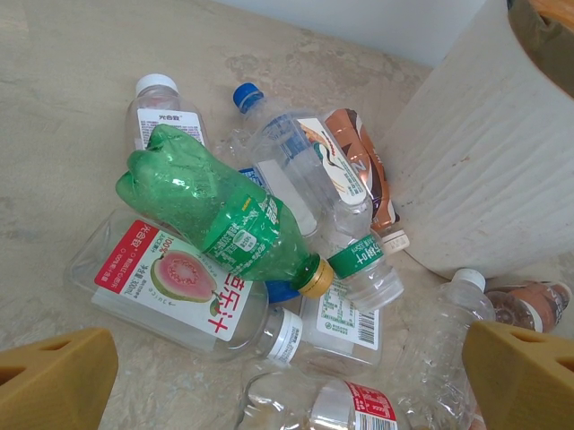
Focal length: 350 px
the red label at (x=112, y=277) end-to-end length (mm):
49
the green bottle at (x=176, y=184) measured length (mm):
160
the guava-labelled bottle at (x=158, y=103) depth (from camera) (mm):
311
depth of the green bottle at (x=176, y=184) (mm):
212
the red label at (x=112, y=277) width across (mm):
17
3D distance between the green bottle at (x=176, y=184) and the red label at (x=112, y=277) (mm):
71
